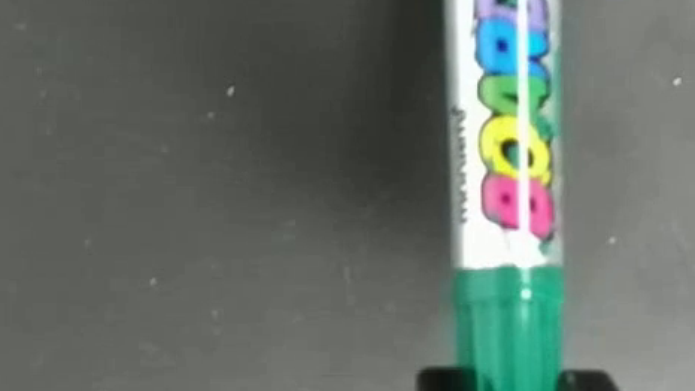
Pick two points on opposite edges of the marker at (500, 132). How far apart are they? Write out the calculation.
Real size ≈ 1.6 cm
Endpoints: (450, 133), (559, 132)
Apparent size = sqrt((559 - 450)^2 + (133 - 132)^2) = 109 px
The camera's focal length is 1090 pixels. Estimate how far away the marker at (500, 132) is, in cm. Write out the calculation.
Depth = focal length * real size / apparent size = 1090 * 1.6 / 109 = 16.0 cm
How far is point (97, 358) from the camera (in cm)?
21.3
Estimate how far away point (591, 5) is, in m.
0.194
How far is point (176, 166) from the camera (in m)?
0.205
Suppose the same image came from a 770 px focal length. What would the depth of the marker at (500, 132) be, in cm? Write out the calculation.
Depth = focal length * real size / apparent size = 770 * 1.6 / 109 = 11.3 cm
